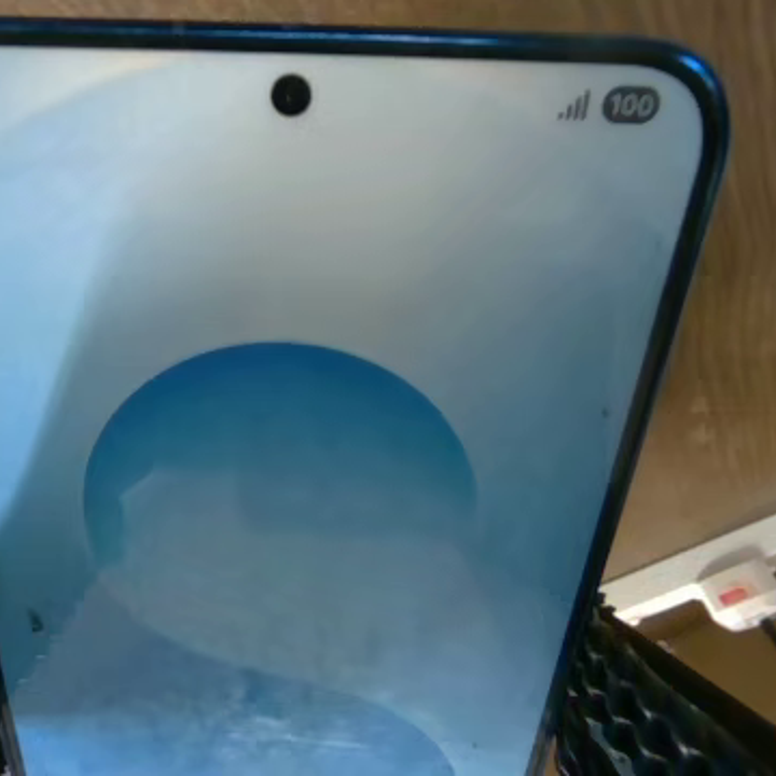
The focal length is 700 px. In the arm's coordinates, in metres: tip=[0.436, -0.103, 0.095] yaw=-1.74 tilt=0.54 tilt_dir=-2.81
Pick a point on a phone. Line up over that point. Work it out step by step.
Phone: at (287, 255)
Going straight down, the gripper lands at: (285, 637)
Gap right in the image ≈ 0.005 m
Gap up in the image ≈ 0.052 m
Image right, in the arm's axes = (cos(yaw), sin(yaw)) = (cos(-1.74), sin(-1.74)) = (-0.168, -0.986)
Image up, in the arm's axes = (-sin(yaw), cos(yaw)) = (0.986, -0.168)
Move = gap right * image right + gap up * image up = 0.005 * (-0.168, -0.986) + 0.052 * (0.986, -0.168) = (0.050, -0.014) m
Goal = tip + move = (0.436, -0.103) + (0.050, -0.014) = (0.486, -0.117) m
Distance to move = sqrt(0.050^2 + (-0.014)^2) = 0.052 m
Already lined up (within 0.02 m)? 0.052 >= 0.02, so no
